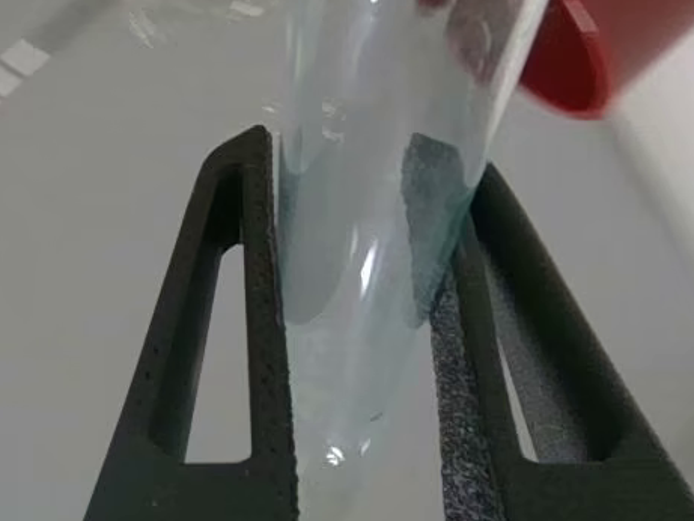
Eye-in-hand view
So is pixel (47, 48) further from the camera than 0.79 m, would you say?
No.
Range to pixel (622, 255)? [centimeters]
54.8
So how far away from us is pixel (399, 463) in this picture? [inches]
21.1
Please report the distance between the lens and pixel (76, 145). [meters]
0.424
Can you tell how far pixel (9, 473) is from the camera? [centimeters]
45.9
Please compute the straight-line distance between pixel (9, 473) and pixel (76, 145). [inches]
6.4
